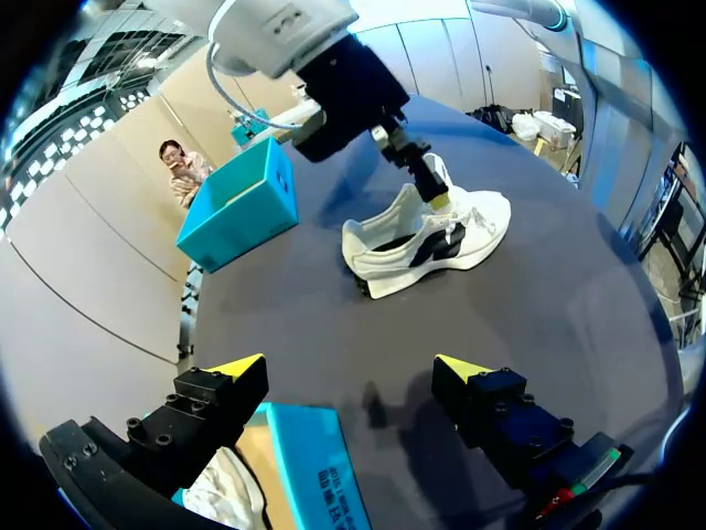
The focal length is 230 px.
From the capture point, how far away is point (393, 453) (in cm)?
22.8

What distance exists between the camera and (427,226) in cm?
28.3

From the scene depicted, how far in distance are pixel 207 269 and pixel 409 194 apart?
1.797 feet

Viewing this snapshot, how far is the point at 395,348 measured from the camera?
1.016 feet

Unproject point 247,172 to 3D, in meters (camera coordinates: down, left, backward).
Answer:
(-0.352, 0.373, -0.731)

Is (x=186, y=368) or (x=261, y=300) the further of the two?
(x=186, y=368)

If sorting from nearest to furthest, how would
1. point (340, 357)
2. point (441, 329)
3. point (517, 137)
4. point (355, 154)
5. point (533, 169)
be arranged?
1. point (441, 329)
2. point (340, 357)
3. point (533, 169)
4. point (355, 154)
5. point (517, 137)

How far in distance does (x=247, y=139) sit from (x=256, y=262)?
5.246 feet

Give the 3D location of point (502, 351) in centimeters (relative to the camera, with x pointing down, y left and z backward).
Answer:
(10.8, -20.2, -25.0)

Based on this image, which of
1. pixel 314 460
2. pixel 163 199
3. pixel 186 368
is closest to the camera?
pixel 314 460

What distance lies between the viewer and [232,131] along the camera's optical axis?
4.769 ft

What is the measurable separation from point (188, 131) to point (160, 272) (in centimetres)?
166.8

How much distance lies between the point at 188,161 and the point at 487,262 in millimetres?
2114

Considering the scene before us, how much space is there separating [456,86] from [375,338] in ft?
8.346

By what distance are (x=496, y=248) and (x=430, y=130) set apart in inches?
18.83

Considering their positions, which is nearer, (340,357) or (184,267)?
(340,357)

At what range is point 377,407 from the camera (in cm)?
27.1

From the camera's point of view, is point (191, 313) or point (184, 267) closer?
point (191, 313)

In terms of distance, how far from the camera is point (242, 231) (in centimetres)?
50.4

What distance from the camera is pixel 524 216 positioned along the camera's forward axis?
1.113ft

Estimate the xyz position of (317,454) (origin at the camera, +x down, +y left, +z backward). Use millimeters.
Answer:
(195, 36, -190)

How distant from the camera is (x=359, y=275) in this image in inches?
13.26

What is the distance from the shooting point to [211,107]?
1.719m
